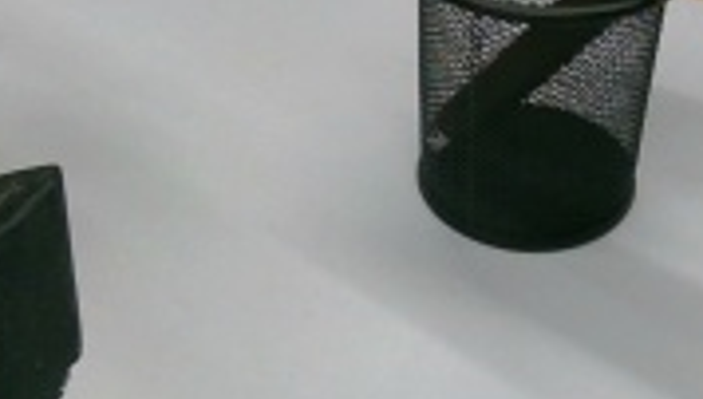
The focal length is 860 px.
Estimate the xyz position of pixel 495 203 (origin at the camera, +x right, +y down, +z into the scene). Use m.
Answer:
(0.049, 0.001, 0.291)

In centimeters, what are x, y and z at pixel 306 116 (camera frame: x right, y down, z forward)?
(-1.9, -3.6, 37.0)

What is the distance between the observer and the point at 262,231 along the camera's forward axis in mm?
319

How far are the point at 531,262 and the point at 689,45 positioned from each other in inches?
6.50

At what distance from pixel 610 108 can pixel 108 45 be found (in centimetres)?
25.5

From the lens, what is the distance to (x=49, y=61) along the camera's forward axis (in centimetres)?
41.1

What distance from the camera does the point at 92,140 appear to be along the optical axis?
1.196 ft

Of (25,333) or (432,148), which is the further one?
(432,148)

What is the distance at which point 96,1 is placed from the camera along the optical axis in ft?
1.48

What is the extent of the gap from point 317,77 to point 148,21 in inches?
4.05

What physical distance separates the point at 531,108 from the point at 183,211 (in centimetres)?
14.0

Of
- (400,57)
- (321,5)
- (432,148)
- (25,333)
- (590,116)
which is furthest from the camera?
(321,5)

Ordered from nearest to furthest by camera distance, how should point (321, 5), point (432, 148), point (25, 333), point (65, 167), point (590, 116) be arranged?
point (25, 333) → point (590, 116) → point (432, 148) → point (65, 167) → point (321, 5)

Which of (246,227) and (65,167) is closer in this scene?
(246,227)

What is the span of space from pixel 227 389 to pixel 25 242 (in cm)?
19.5

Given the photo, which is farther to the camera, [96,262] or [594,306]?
[96,262]

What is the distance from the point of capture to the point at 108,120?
374 mm

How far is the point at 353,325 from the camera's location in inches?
11.11

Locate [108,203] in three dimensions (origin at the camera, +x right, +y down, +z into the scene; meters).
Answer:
(-0.093, 0.001, 0.334)

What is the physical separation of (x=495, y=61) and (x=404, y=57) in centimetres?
15.0

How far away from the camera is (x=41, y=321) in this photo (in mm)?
83

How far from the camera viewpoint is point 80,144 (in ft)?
1.19

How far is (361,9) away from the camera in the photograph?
0.43 metres
